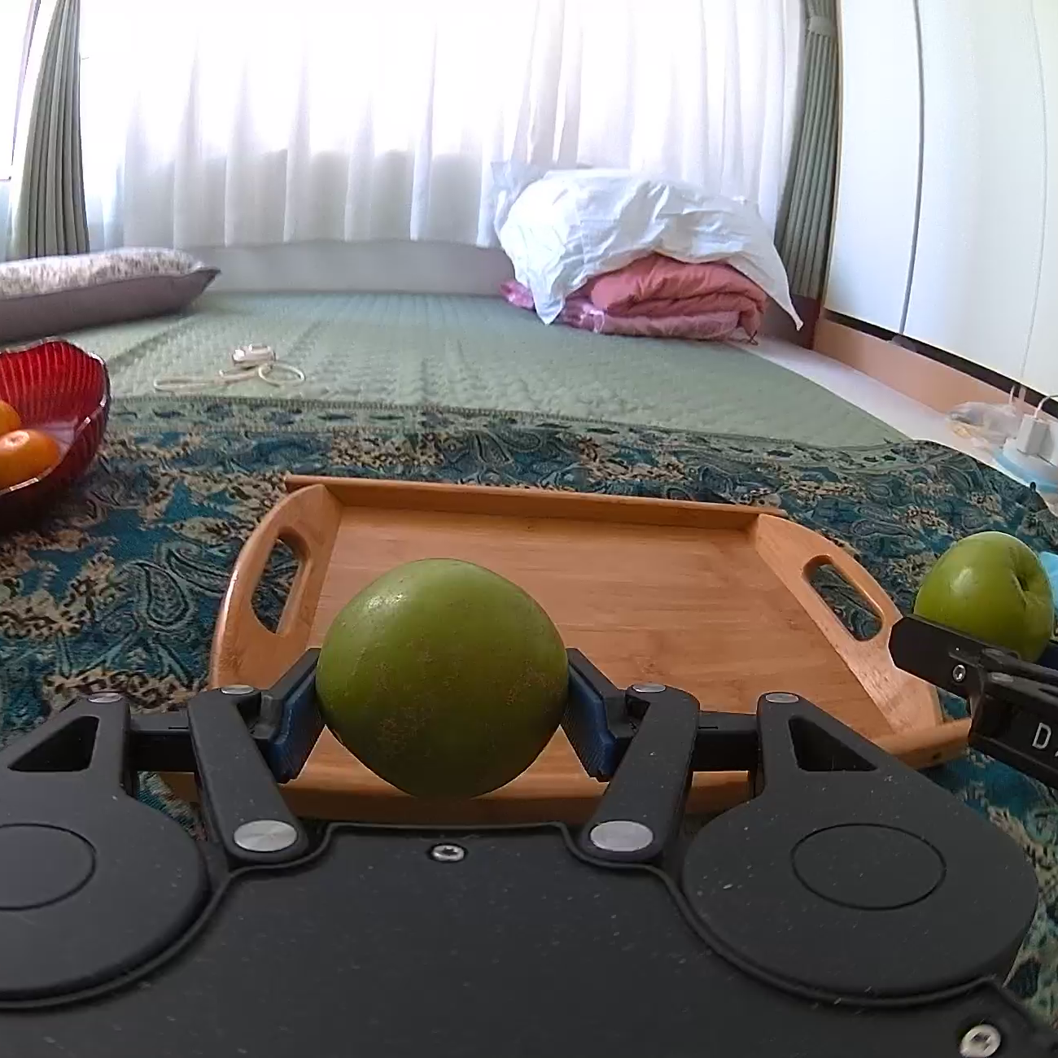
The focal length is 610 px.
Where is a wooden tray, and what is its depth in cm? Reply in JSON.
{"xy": [696, 596], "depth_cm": 34.3}
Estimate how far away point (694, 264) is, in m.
1.262
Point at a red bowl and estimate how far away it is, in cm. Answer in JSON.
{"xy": [59, 387], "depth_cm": 45.8}
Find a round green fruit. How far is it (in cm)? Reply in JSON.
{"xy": [443, 666], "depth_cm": 11.4}
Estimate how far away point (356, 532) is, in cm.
38.2
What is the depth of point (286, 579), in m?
0.340
